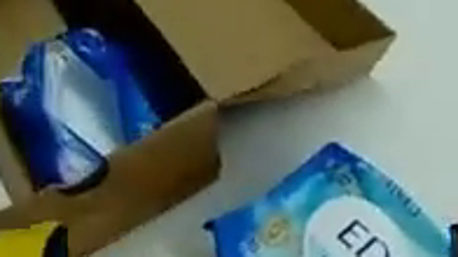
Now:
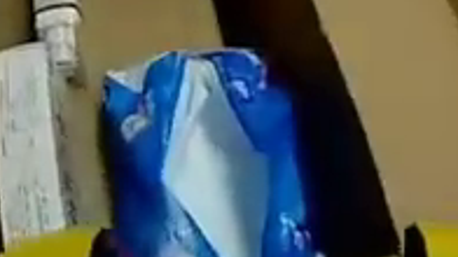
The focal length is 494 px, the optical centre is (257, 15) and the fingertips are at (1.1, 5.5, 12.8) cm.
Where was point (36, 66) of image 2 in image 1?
out of view
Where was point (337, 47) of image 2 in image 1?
out of view
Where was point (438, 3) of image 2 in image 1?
out of view
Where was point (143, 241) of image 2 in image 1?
[45, 161]
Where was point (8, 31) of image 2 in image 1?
out of view
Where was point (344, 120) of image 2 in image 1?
[158, 44]
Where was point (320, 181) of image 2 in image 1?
[152, 85]
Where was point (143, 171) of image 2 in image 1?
[33, 118]
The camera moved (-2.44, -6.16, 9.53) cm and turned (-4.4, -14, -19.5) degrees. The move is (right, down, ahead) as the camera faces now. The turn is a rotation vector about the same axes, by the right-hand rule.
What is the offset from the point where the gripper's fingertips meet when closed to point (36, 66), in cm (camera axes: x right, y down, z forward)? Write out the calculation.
Match in image 1: out of view, so can't triangulate
Depth by eye ≈ 21.1 cm
Right of the camera ≈ -10.2 cm
Down from the camera ≈ 2.4 cm
From the fingertips = (right, down, depth) - fingertips = (-10.2, 2.4, 21.1) - (1.1, 5.5, 12.8) = (-11.3, -3.1, 8.3) cm
Would closing now pinch that exact spot? no
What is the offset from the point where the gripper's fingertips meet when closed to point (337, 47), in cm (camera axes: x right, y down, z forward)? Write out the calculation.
Match in image 1: out of view, so can't triangulate
Depth by eye ≈ 20.4 cm
Right of the camera = (x - centre x) * depth / focal length = (337 - 257) * 20.4 / 494 = 3.3 cm
Down from the camera = (y - centre y) * depth / focal length = (47 - 15) * 20.4 / 494 = 1.3 cm
From the fingertips = (right, down, depth) - fingertips = (3.3, 1.3, 20.4) - (1.1, 5.5, 12.8) = (2.2, -4.2, 7.6) cm
Would closing now pinch that exact spot? no
